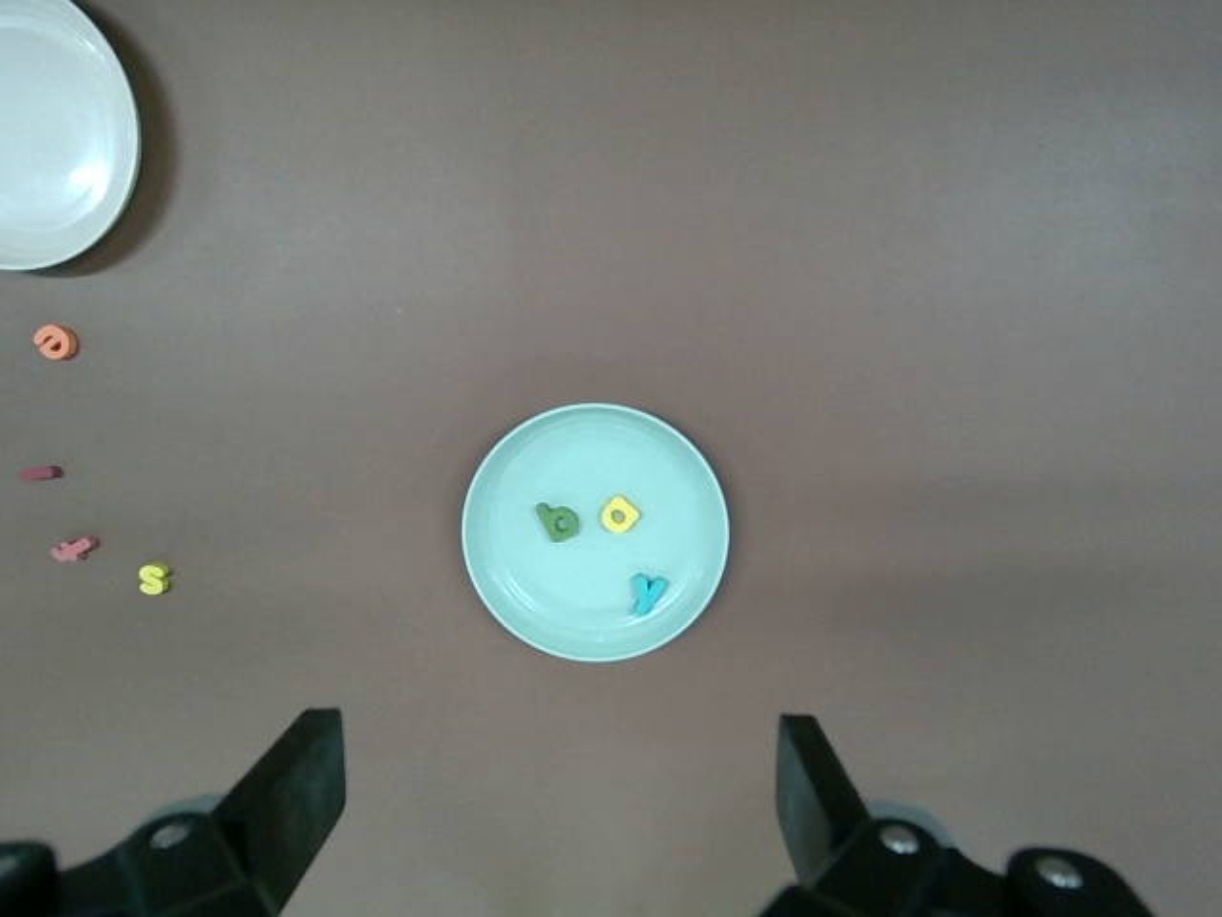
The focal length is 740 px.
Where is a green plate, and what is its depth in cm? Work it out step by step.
Pixel: (594, 535)
Edge pixels: (461, 533), (730, 533)
Size in the image = 730 − 461 = 269 px
Actual size ≈ 20.0 cm
Distance = focal length × actual size / size in the image = 740 × 20.0 / 269 = 55.0 cm
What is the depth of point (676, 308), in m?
0.543
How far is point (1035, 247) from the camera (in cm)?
52.6
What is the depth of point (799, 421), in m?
0.554
